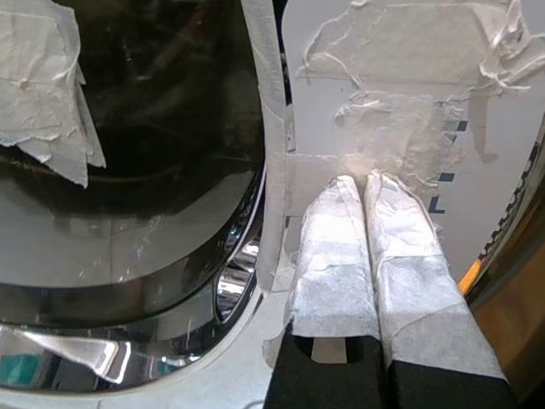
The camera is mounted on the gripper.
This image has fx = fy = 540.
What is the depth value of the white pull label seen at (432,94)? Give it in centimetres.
13.1

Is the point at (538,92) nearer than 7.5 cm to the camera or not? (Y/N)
N

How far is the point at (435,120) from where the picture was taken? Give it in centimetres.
13.6

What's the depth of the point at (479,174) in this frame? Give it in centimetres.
14.8

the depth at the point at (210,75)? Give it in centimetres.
15.3

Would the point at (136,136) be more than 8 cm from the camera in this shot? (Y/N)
Y

